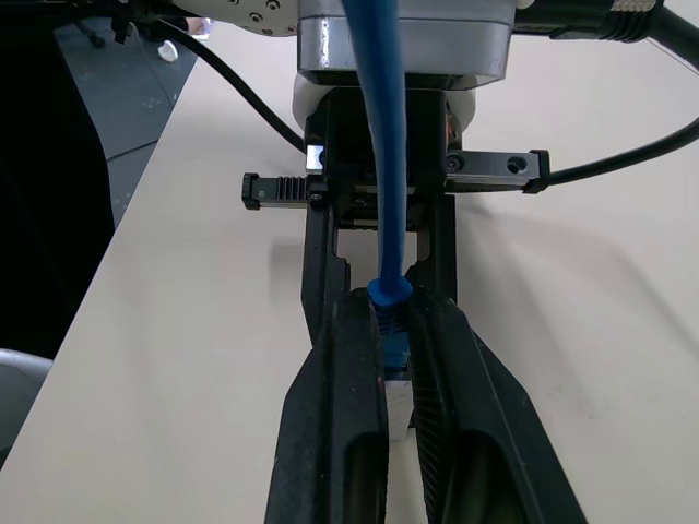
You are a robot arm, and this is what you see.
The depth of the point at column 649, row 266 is 19 cm.
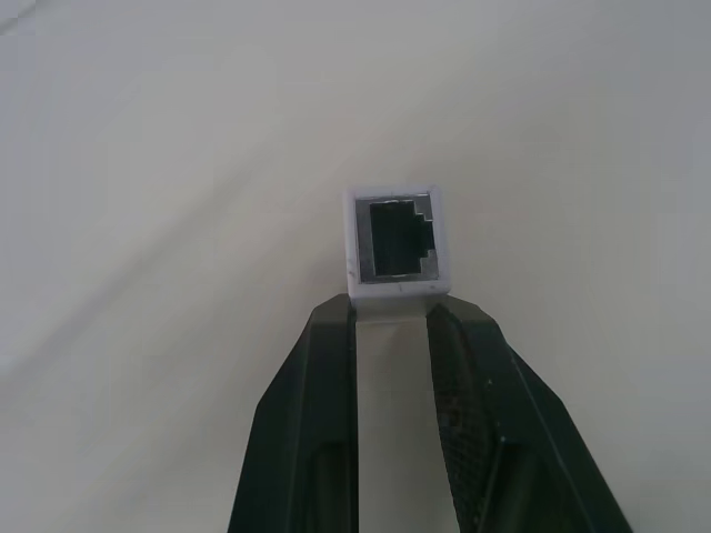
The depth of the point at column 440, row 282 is 8 cm.
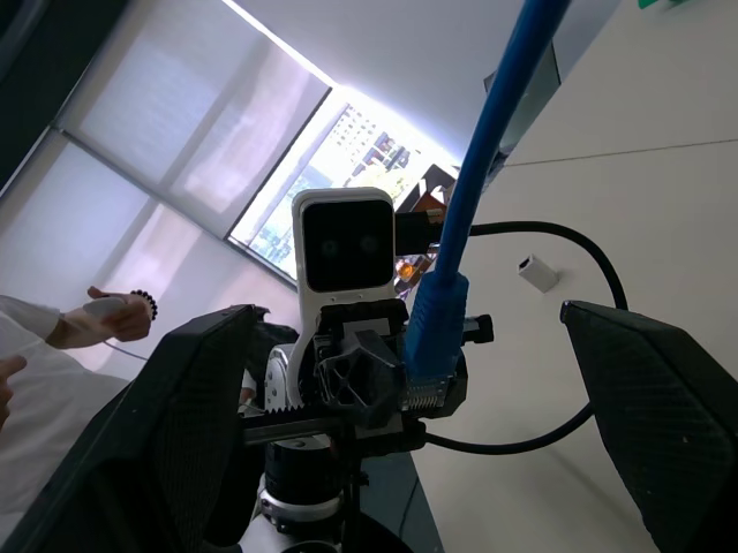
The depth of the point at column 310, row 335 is 21 cm.
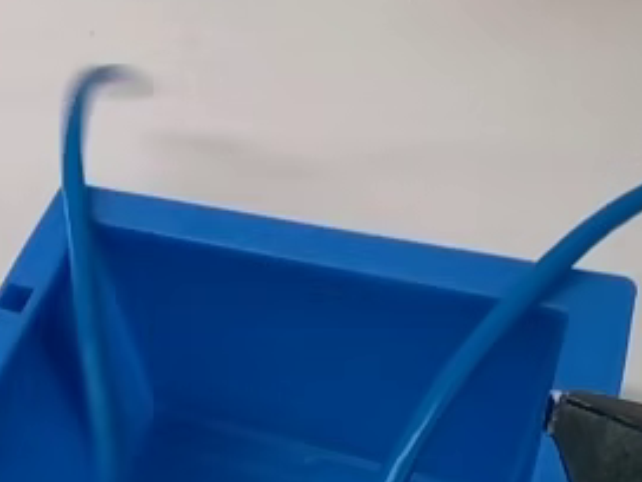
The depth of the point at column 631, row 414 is 10 cm.
